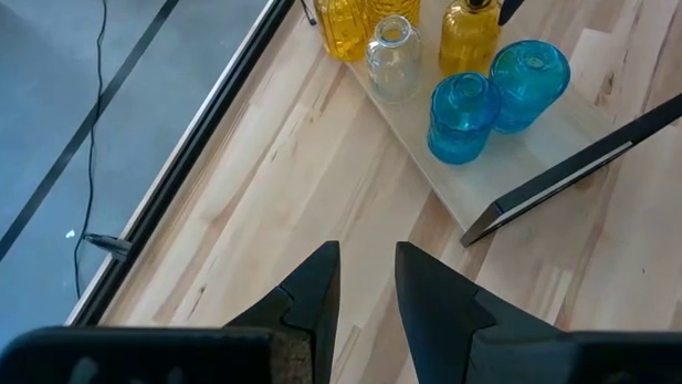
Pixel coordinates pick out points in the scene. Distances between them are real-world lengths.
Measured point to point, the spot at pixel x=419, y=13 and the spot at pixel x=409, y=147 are 17.6 centimetres apart.
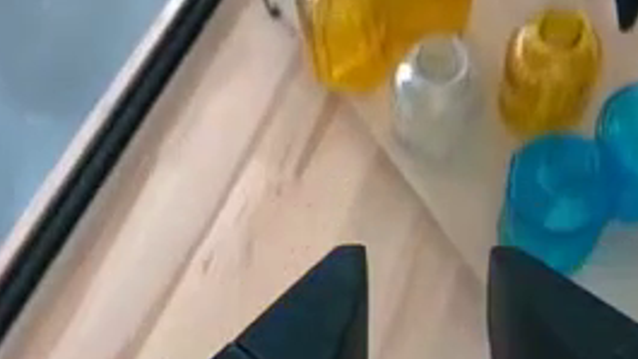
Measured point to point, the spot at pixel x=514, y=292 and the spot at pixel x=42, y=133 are 167.1 centimetres apart.
